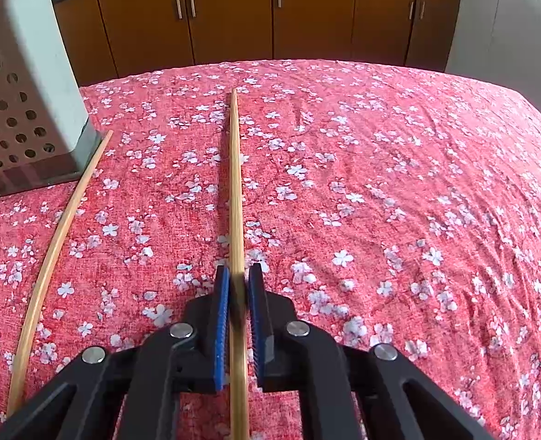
**Question:** Work out whether the spot at [448, 230] or the spot at [363, 137] is the more distant one.
**Answer:** The spot at [363, 137]

**Question:** If you stretched a string from the spot at [363, 137] straight to the spot at [9, 310], how long would it be? (in inches)
**Answer:** Around 10.6 in

**Question:** How far do you reckon the spot at [210, 374] is from the spot at [448, 230]? (in inches)
**Answer:** Around 6.2 in

**Question:** How far is the spot at [168, 106] from me, looking through this camera? (in inches)
**Answer:** Around 8.8 in

**Question:** Find the distance between the spot at [174, 317] and the camera. (in inches)
**Answer:** Around 4.7 in

